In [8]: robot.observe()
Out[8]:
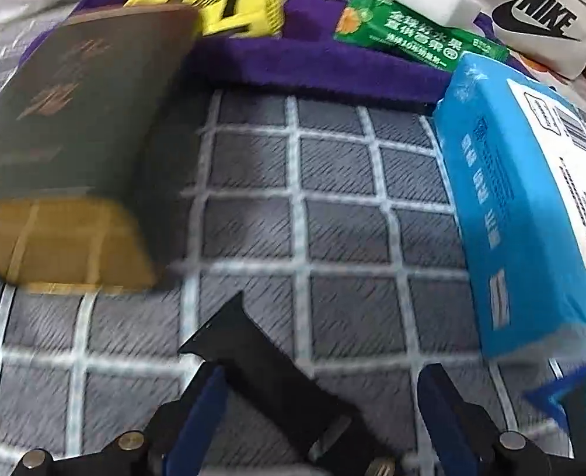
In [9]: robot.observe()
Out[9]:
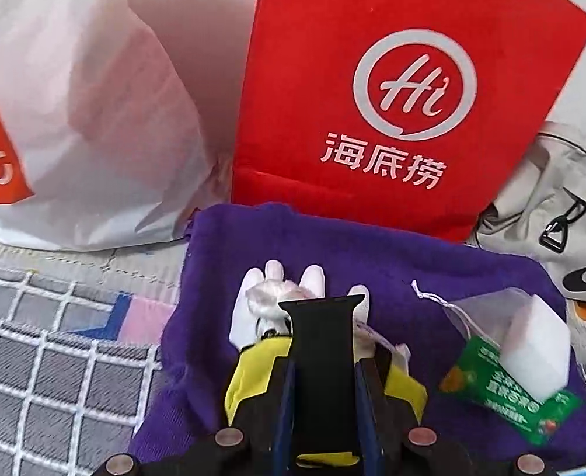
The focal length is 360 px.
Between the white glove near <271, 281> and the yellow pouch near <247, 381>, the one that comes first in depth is the yellow pouch.
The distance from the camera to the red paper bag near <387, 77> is 21.6 centimetres.
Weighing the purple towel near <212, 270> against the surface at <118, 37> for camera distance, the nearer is the surface at <118, 37>.
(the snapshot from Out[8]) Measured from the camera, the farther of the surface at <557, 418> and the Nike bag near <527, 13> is the Nike bag near <527, 13>.
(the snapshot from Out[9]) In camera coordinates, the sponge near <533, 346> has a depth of 19.6 centimetres.
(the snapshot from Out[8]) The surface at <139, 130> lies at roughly 9.3 centimetres from the camera.
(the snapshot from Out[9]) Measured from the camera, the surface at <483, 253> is 30.5 centimetres away.
